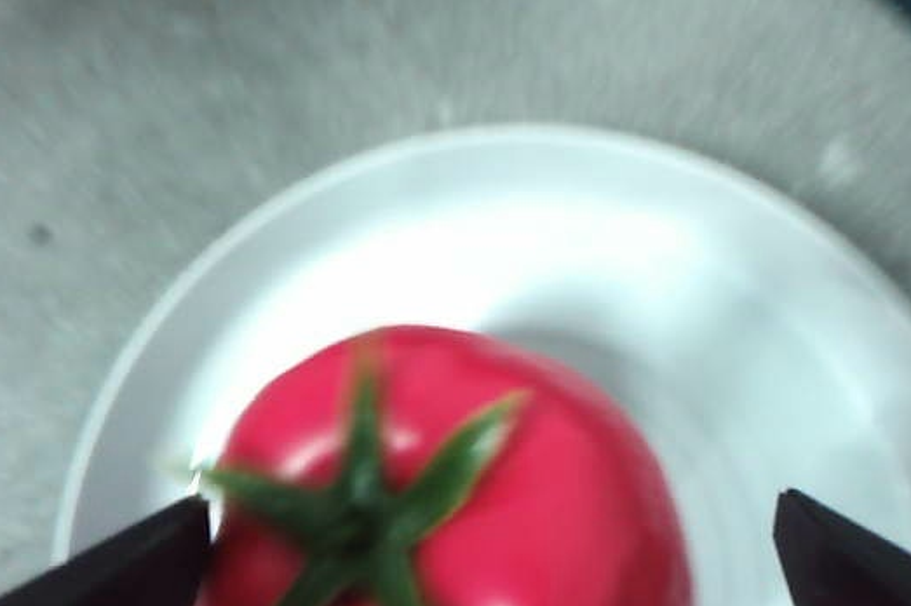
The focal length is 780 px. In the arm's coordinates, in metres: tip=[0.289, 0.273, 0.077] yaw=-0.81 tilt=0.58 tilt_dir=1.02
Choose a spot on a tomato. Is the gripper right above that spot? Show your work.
Tomato: pixel (448, 542)
Spot straight below the gripper: (500, 517)
Error right in the image ≈ -0.003 m
Error up in the image ≈ -0.002 m
Image right, in the arm's axes = (cos(yaw), sin(yaw)) = (cos(-0.81), sin(-0.81)) = (0.689, -0.724)
Image up, in the arm's axes = (-sin(yaw), cos(yaw)) = (0.724, 0.689)
Move = error right × image right + error up × image up = -0.003 × (0.689, -0.724) + (-0.002) × (0.724, 0.689) = (-0.004, 0.001) m
New position = tip + move = (0.289, 0.273) + (-0.004, 0.001) = (0.285, 0.274) m
Length of the move = √((-0.004)² + 0.001²) = 0.004 m
Lined up (within 0.02 m)? 0.004 < 0.02, so yes
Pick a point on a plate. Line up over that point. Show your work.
Plate: pixel (795, 314)
Spot straight below the gripper: (500, 517)
Error right in the image ≈ 0.055 m
Error up in the image ≈ 0.040 m
Image right, in the arm's axes = (cos(yaw), sin(yaw)) = (cos(-0.81), sin(-0.81)) = (0.689, -0.724)
Image up, in the arm's axes = (-sin(yaw), cos(yaw)) = (0.724, 0.689)
Move = error right × image right + error up × image up = 0.055 × (0.689, -0.724) + 0.040 × (0.724, 0.689) = (0.067, -0.012) m
New position = tip + move = (0.289, 0.273) + (0.067, -0.012) = (0.356, 0.261) m
Length of the move = √(0.067² + (-0.012)²) = 0.068 m
Lined up before the move (within 0.02 m)? 0.068 ≥ 0.02, so no
